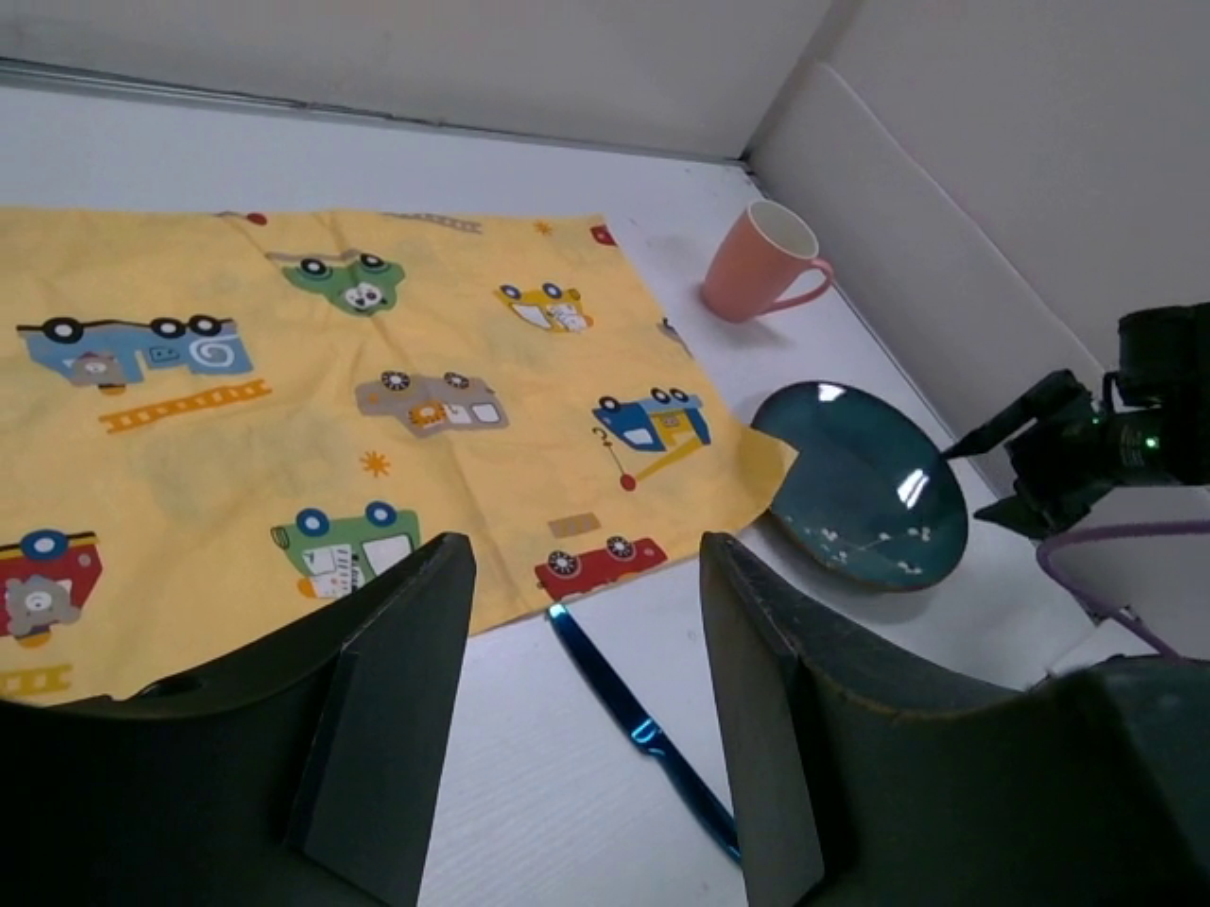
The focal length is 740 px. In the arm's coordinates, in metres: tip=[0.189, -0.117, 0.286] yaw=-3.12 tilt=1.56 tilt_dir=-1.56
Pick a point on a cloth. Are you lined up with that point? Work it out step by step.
Cloth: at (254, 405)
Where the gripper would land, going straight down: (343, 835)
Gap right in the image ≈ -0.104 m
Gap up in the image ≈ 0.233 m
Image right, in the arm's axes = (cos(yaw), sin(yaw)) = (cos(-3.12), sin(-3.12)) = (-1.000, -0.022)
Image up, in the arm's axes = (-sin(yaw), cos(yaw)) = (0.022, -1.000)
Move = gap right × image right + gap up × image up = -0.104 × (-1.000, -0.022) + 0.233 × (0.022, -1.000) = (0.109, -0.231) m
Goal = tip + move = (0.189, -0.117) + (0.109, -0.231) = (0.298, -0.348) m
Distance to move = √(0.109² + (-0.231)²) = 0.255 m
Lined up (within 0.02 m)? 0.255 ≥ 0.02, so no
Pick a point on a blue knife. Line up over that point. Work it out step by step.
Blue knife: at (602, 679)
Where the gripper would land, going straight down: (343, 835)
Gap right in the image ≈ 0.137 m
Gap up in the image ≈ 0.101 m
Image right, in the arm's axes = (cos(yaw), sin(yaw)) = (cos(-3.12), sin(-3.12)) = (-1.000, -0.022)
Image up, in the arm's axes = (-sin(yaw), cos(yaw)) = (0.022, -1.000)
Move = gap right × image right + gap up × image up = 0.137 × (-1.000, -0.022) + 0.101 × (0.022, -1.000) = (-0.135, -0.104) m
Goal = tip + move = (0.189, -0.117) + (-0.135, -0.104) = (0.054, -0.221) m
Distance to move = √((-0.135)² + (-0.104)²) = 0.170 m
Lined up before the move (within 0.02 m)? 0.170 ≥ 0.02, so no
